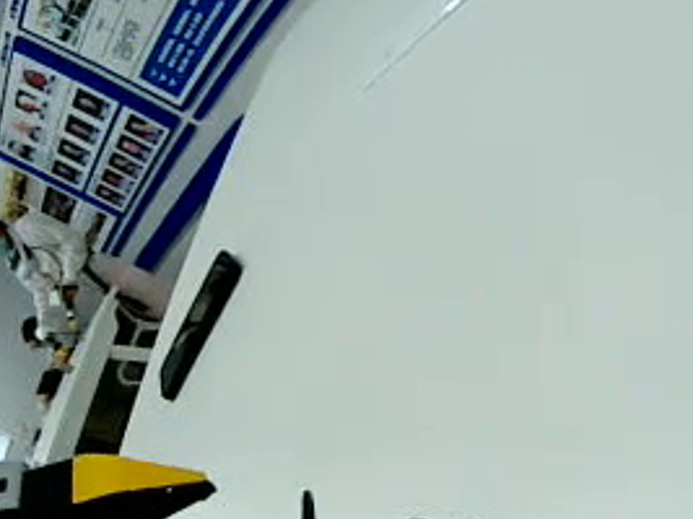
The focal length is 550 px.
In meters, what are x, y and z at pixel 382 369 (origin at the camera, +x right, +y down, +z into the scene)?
(0.017, 0.050, 0.245)

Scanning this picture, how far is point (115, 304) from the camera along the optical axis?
2.028 meters

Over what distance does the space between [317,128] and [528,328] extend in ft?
1.292

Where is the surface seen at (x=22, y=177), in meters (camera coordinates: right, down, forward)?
(-2.230, -0.621, 3.317)

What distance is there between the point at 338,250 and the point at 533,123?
157 mm

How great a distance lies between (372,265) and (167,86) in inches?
106.10

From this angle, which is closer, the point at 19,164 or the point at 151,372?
the point at 151,372

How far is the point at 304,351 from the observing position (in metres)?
0.320

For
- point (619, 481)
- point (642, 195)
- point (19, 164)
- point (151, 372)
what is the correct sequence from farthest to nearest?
point (19, 164) > point (151, 372) > point (642, 195) > point (619, 481)

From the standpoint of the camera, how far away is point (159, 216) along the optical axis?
352.8 cm

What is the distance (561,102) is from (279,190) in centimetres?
35.6

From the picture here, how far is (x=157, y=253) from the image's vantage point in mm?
3850

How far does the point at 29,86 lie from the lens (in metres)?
2.678

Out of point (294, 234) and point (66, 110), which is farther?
point (66, 110)

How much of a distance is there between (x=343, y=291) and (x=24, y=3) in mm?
2842

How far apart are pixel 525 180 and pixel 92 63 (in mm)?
2894

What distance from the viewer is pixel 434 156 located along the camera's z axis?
30.2 centimetres

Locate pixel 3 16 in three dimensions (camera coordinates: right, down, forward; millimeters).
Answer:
(-1760, -1343, 2288)

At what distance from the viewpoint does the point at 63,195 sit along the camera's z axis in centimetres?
343.8

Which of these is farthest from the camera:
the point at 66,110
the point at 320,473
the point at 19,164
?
the point at 19,164

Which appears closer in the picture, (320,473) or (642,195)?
(642,195)

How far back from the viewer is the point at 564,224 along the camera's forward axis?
19.1cm

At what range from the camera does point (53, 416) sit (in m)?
2.248
